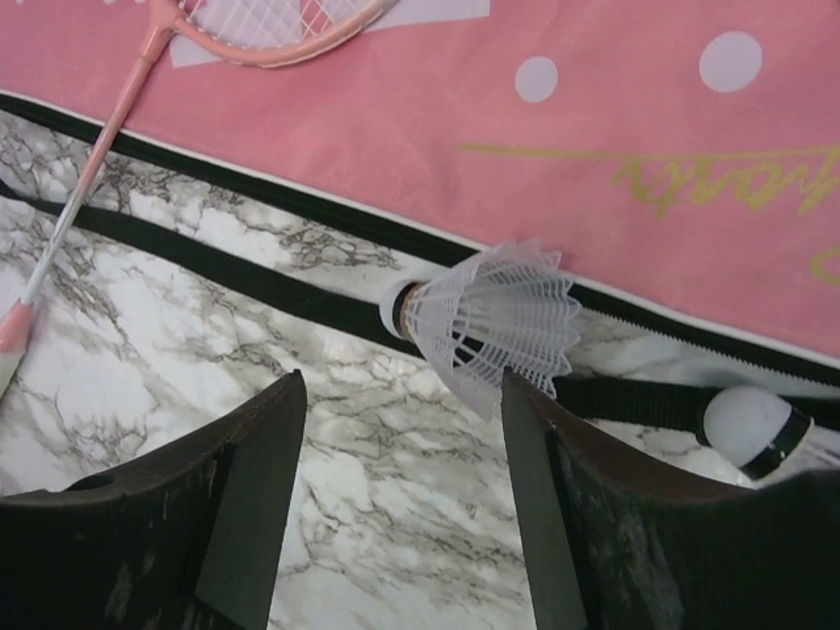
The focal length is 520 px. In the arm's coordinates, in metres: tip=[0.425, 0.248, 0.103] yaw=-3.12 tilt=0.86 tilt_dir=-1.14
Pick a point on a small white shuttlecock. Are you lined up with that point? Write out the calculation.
Small white shuttlecock: at (496, 311)
Spot straight below the gripper: (480, 349)
Offset right in the image ~ 0.005 m
Offset up in the image ~ 0.015 m
Image right, in the arm's axes = (cos(yaw), sin(yaw)) = (cos(-3.12), sin(-3.12)) = (-1.000, -0.022)
Image up, in the arm's axes = (-sin(yaw), cos(yaw)) = (0.022, -1.000)
Move = offset right * image right + offset up * image up = 0.005 * (-1.000, -0.022) + 0.015 * (0.022, -1.000) = (-0.005, -0.015) m
Goal = tip + move = (0.425, 0.248) + (-0.005, -0.015) = (0.420, 0.233) m
Length of the move = sqrt((-0.005)**2 + (-0.015)**2) = 0.016 m
Lined up (within 0.02 m)? 0.016 < 0.02, so yes
